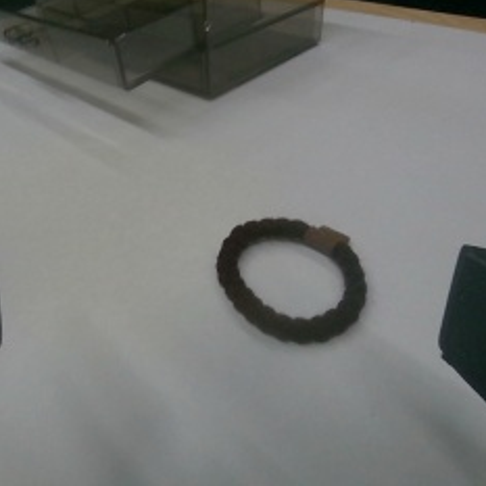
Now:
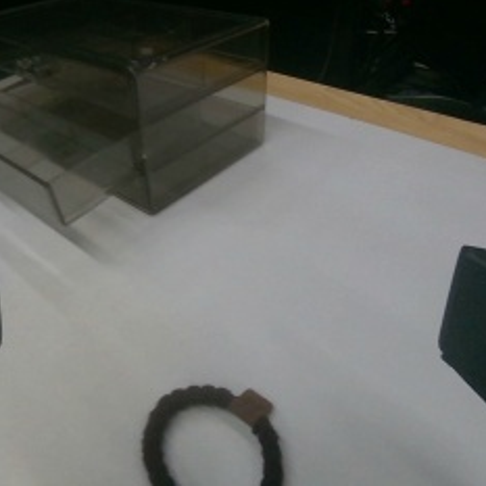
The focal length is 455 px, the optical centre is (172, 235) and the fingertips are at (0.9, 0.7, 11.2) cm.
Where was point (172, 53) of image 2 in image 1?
out of view
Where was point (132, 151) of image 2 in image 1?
[194, 24]
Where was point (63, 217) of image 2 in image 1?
[125, 79]
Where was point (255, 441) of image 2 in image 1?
[333, 267]
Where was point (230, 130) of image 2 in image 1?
[291, 18]
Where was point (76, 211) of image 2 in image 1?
[138, 73]
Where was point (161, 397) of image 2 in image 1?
[234, 227]
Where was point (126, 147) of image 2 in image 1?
[187, 20]
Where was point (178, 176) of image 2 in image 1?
[234, 66]
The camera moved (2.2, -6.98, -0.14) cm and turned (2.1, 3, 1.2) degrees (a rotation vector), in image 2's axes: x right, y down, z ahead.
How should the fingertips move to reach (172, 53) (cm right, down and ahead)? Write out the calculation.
In image 1: out of view, so can't triangulate
Estimated depth ≈ 27.8 cm
Right of the camera = (x − centre x) × depth / focal length = (172 − 172) × 27.8 / 455 = 0.0 cm
Down from the camera = (y − centre y) × depth / focal length = (53 − 235) × 27.8 / 455 = -11.1 cm
From the fingertips = (right, down, depth) − fingertips = (0.0, -11.1, 27.8) − (0.9, 0.7, 11.2) = (-0.9, -11.8, 16.6) cm
Between the fingers? no
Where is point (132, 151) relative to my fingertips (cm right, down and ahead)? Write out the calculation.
In image 1: (194, 24)
Lens distortion: small
Corrected for the turn = (194, 24) rotated by (-2.1, -3, -1.2) degrees = (166, 44)
Shift in y = 44 − 151 = -107 px
Pixels from centre = 44 − 235 = -191 px
Depth = (focal length × move down − pixels from centre × move ahead) / shift = (455 × (-6.98) − (-191) × (-0.14)) / (-107) = (-3175.9 − 26.74) / (-107) = -3202.64 / (-107) = 29.9 cm
Right of the camera = (x − centre x) × depth / focal length = (132 − 172) × 29.9 / 455 = -2.6 cm
Down from the camera = (y − centre y) × depth / focal length = (151 − 235) × 29.9 / 455 = -5.5 cm
From the fingertips = (right, down, depth) − fingertips = (-2.6, -5.5, 29.9) − (0.9, 0.7, 11.2) = (-3.5, -6.2, 18.7) cm
Between the fingers? no
